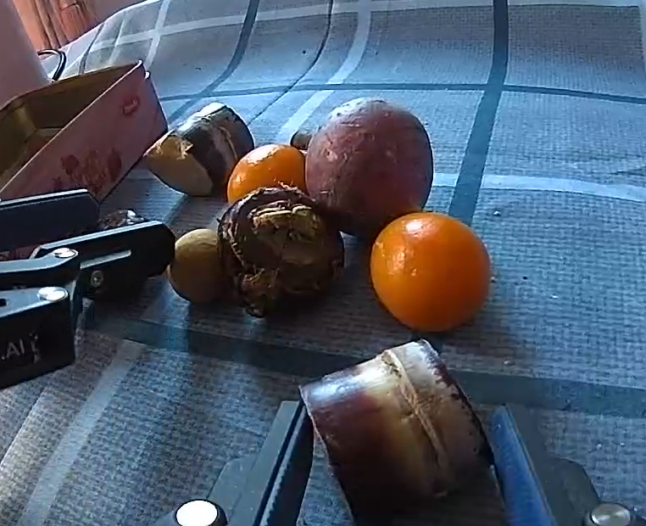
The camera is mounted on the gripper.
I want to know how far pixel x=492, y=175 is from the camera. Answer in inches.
Pixel x=492, y=175 sits about 8.6 inches away.
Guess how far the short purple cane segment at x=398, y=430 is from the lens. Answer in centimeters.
The camera is 10.3 centimeters from the short purple cane segment at x=398, y=430.
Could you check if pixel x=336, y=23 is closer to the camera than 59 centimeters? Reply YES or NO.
YES
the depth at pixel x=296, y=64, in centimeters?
About 37.4 centimeters from the camera.
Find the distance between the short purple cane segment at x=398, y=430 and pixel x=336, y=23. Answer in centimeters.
About 35.7 centimeters.
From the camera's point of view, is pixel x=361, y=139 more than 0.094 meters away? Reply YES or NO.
YES
